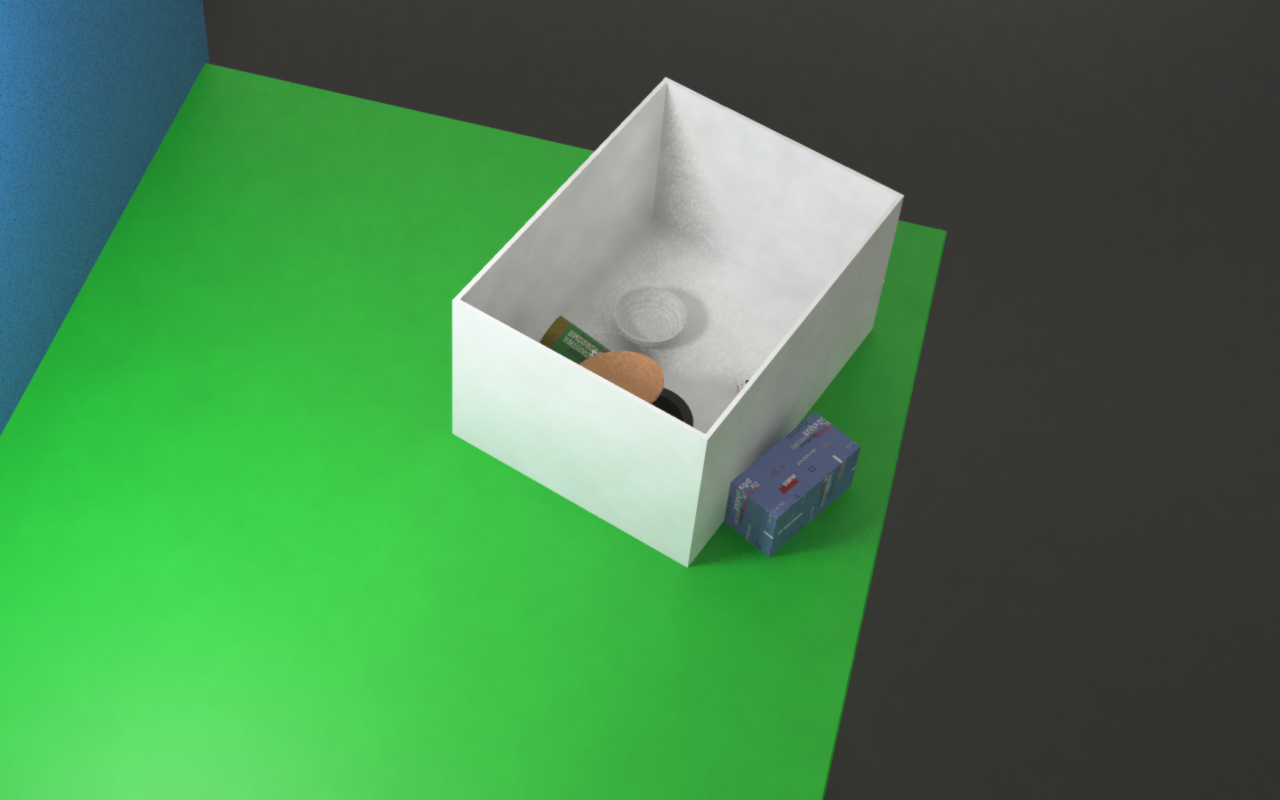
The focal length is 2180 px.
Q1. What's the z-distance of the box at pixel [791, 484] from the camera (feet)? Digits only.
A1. 7.4

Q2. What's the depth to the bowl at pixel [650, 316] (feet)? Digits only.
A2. 8.1

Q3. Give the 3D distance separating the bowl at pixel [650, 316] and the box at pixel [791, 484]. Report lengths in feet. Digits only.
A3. 1.0

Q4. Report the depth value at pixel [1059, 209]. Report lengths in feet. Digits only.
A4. 11.6

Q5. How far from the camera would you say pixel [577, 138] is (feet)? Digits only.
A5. 11.7

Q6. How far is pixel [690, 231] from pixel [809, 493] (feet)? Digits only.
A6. 1.4

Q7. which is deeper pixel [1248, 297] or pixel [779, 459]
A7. pixel [1248, 297]

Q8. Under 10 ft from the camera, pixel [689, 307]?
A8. Yes

